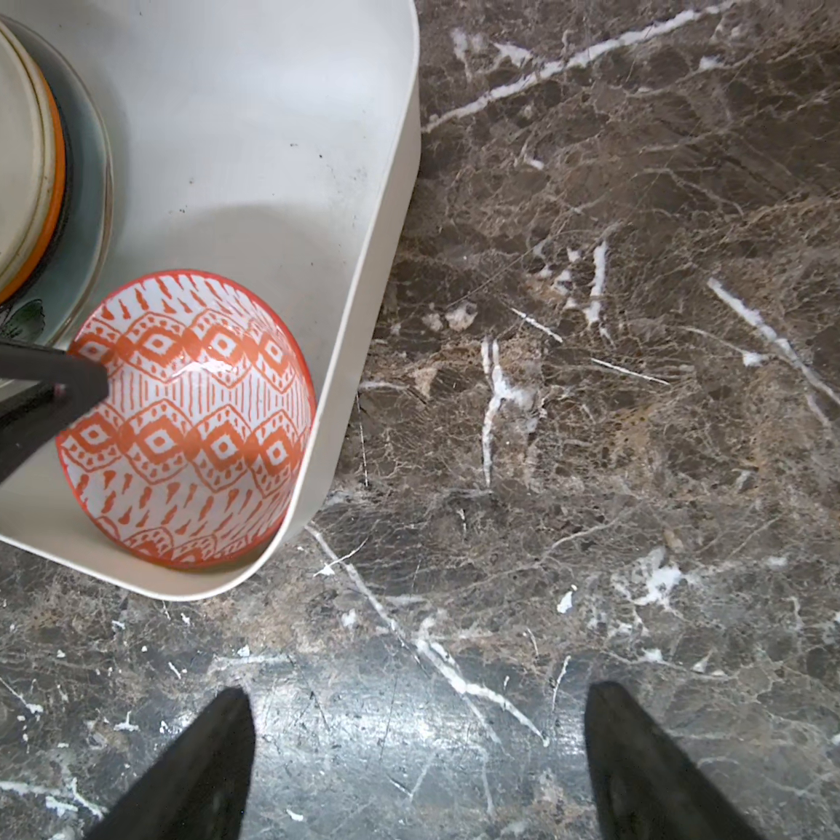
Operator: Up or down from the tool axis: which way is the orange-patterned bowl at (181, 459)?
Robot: down
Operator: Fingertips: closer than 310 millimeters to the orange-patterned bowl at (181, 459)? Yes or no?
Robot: yes
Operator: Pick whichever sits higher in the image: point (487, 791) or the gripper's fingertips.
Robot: the gripper's fingertips
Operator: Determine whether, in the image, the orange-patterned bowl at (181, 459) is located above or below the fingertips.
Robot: above
